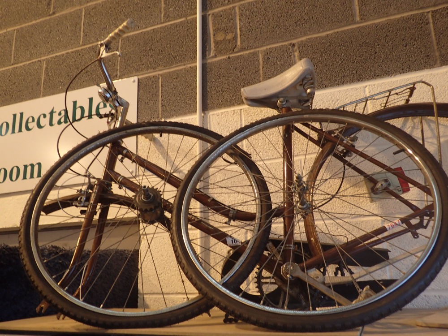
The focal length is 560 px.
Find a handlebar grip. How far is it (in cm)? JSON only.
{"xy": [119, 32], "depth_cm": 145.3}
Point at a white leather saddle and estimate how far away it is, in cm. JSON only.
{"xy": [284, 88], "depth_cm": 143.0}
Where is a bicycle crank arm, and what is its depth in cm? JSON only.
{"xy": [312, 282], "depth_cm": 128.2}
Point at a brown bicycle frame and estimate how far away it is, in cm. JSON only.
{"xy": [236, 215], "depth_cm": 140.1}
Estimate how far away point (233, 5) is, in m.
1.891
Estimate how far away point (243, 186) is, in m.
1.693
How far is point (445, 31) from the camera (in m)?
1.638
